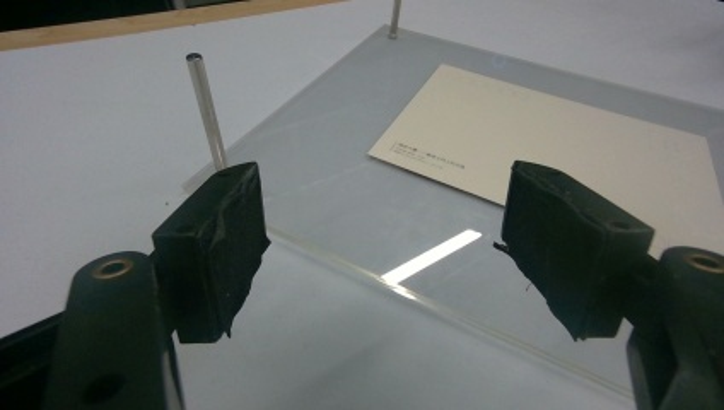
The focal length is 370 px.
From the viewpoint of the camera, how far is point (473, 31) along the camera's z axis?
0.356 metres

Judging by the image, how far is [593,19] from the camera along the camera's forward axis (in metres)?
0.408

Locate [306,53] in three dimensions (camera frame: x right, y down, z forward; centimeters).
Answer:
(-4.5, -12.1, 29.6)

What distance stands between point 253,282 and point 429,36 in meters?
0.285

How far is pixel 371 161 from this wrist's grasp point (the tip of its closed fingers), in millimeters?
101

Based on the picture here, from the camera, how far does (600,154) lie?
0.743 feet

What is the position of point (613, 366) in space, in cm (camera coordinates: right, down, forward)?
(9.2, 5.9, 13.5)

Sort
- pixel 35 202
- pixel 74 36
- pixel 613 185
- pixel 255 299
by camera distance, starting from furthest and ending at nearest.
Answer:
pixel 74 36 > pixel 613 185 > pixel 35 202 > pixel 255 299

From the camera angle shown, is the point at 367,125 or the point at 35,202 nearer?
the point at 35,202

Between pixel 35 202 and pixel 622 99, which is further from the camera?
pixel 622 99

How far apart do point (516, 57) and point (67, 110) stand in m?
0.334

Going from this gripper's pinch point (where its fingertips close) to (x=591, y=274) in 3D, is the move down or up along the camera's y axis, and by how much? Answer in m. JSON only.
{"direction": "down", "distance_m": 0.019}

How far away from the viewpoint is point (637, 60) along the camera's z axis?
1.100 ft

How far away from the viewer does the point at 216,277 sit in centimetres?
7.8

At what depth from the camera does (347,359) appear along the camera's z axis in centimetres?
13.1

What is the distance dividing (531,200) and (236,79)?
229 mm

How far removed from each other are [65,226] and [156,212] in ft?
0.121

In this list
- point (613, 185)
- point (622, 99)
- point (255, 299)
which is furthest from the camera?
point (622, 99)

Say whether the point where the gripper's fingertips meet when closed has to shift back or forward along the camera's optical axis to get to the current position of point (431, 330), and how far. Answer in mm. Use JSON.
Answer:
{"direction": "forward", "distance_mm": 33}

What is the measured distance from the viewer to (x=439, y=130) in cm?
23.2

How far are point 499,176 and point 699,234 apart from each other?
0.100 m

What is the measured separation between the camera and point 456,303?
5.87 inches

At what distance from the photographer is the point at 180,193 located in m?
0.180

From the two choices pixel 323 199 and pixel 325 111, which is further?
pixel 325 111

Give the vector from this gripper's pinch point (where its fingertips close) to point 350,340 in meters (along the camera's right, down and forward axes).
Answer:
(-0.009, 0.054, 0.028)

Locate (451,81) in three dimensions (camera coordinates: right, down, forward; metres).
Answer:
(0.067, -0.094, 0.279)

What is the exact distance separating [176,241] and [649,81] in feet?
1.241
